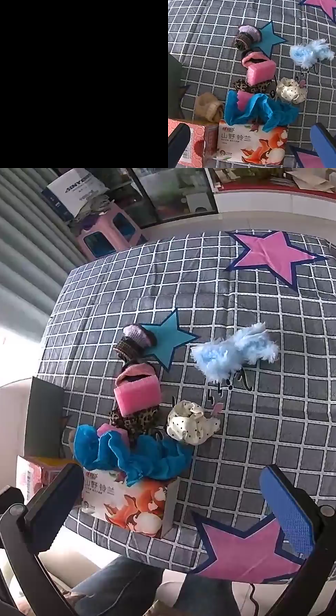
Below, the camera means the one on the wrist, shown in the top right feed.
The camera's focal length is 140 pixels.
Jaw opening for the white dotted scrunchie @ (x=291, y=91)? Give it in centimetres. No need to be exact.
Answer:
About 8 cm across.
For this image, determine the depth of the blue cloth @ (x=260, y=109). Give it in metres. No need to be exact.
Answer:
I'd say 0.27 m.
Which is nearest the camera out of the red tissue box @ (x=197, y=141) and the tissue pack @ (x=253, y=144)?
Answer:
The red tissue box is the nearer one.
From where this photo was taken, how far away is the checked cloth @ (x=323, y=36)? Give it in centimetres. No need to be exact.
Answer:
Approximately 41 cm.
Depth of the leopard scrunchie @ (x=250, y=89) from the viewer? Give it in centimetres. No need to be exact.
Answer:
I'd estimate 33 cm.
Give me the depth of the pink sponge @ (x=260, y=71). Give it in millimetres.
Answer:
It's about 314 mm away.
